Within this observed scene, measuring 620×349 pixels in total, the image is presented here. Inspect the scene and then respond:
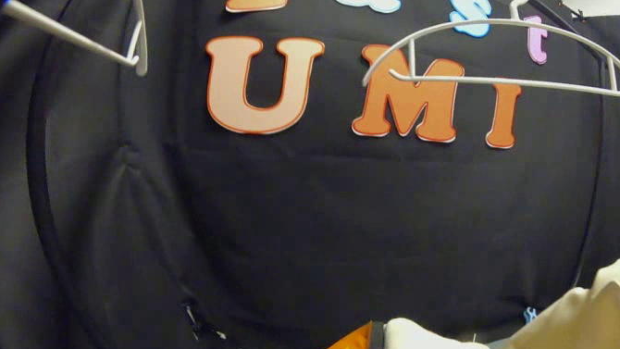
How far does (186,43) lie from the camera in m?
0.761

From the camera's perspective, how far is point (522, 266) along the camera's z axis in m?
0.977

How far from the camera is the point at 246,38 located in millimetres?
756

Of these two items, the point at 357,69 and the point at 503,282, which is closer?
the point at 357,69

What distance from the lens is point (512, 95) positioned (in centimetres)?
83.6

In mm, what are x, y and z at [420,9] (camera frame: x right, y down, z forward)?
(311, -608, 764)

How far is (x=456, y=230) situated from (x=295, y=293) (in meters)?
0.613

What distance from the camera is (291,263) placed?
90.9 cm

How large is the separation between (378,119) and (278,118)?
28.9 centimetres

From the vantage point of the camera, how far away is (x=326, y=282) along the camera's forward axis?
925 millimetres

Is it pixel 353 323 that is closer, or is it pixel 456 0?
pixel 456 0

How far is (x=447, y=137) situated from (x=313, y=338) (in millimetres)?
961

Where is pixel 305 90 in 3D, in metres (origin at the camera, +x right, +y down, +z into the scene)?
(-0.020, -0.265, 0.801)

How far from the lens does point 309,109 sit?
32.30 inches

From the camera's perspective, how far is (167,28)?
0.732 m

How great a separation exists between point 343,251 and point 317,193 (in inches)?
9.13

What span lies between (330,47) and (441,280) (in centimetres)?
98.2

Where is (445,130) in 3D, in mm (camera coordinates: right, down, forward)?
(419, -161, 850)

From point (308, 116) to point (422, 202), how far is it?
46.9 cm

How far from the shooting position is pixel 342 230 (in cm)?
89.3
